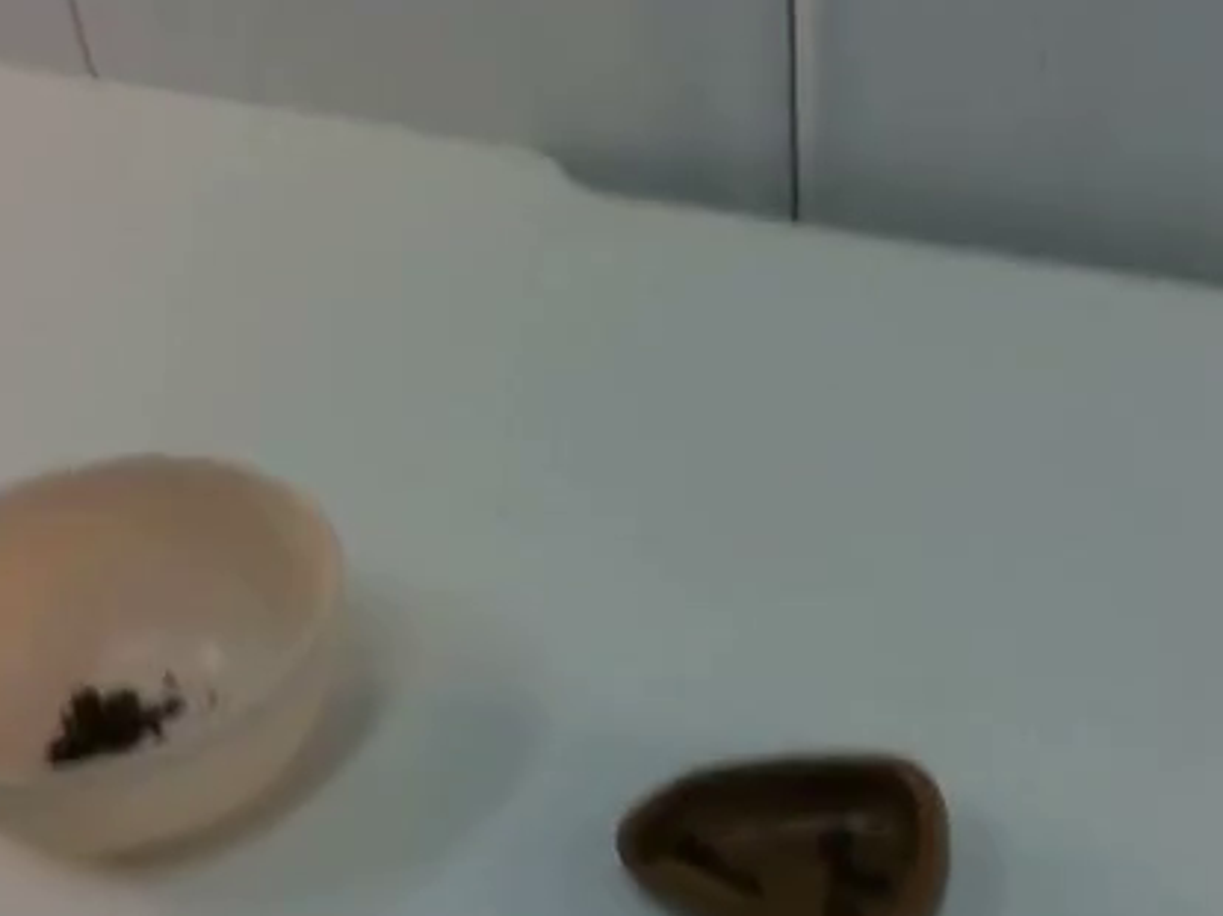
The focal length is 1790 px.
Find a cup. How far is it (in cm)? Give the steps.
Position in the image: (790, 858)
Opposite edges: (631, 875), (947, 864)
Size in the image = √((947 - 631)² + (875 - 864)²) = 316 px
Physical size ≈ 8.9 cm
Depth = focal length · physical size / size in the image = 1790 · 8.9 / 316 = 50.4 cm
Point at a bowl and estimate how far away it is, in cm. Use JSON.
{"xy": [98, 648], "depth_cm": 59.7}
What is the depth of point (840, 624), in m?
0.607
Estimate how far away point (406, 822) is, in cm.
55.4
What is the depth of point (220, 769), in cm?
50.8
